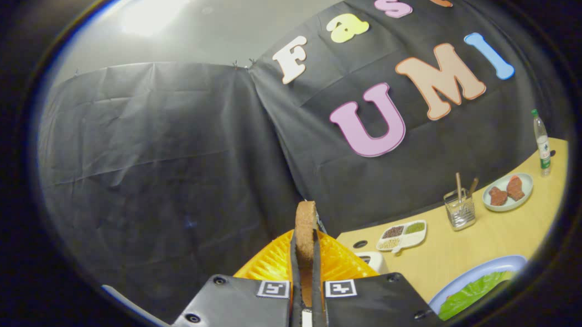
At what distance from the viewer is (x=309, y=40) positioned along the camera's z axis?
869mm

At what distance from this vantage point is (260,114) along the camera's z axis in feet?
3.40

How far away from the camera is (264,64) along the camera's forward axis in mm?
1112

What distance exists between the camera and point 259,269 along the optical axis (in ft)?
0.28

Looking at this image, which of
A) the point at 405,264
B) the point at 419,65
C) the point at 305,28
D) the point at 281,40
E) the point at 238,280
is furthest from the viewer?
the point at 281,40

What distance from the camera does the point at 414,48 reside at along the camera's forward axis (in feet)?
1.70

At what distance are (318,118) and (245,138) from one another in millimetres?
394

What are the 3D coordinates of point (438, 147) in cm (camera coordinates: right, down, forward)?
(60.2, -7.3, 56.1)

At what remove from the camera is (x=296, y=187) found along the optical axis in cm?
96.4

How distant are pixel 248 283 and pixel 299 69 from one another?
112.8 cm

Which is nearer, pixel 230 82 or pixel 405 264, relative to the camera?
pixel 405 264

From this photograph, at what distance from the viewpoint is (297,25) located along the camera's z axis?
37.02 inches

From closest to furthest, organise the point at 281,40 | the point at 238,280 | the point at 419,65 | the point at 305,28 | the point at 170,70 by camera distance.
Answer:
the point at 238,280
the point at 419,65
the point at 170,70
the point at 305,28
the point at 281,40

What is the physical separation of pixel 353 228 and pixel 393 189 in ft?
1.01

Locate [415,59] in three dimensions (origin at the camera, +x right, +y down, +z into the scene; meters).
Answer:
(0.539, -0.536, 0.535)

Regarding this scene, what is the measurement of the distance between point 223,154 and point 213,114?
26.4 centimetres

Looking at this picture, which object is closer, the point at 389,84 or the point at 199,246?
the point at 199,246

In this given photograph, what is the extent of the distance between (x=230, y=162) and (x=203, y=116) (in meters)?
0.30

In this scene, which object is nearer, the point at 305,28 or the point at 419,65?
the point at 419,65

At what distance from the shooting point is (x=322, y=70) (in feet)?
2.80

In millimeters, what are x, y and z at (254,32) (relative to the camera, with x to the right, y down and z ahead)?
(-323, -1168, 1035)

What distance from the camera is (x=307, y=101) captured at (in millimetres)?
935

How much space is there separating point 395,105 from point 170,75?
1174 mm
